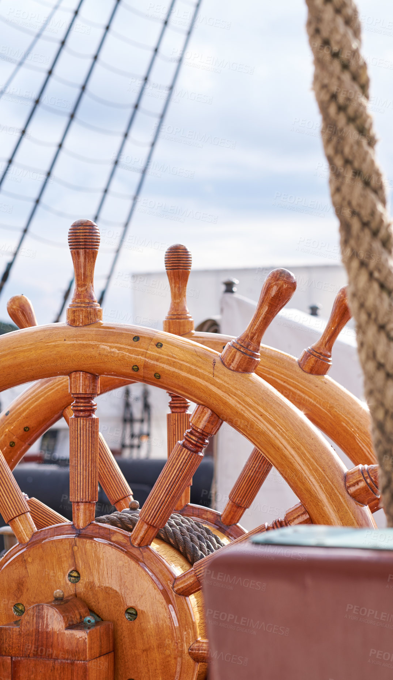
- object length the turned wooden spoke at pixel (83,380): 60 cm
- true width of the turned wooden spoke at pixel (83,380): 5 cm
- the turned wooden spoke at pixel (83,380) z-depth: 185 cm
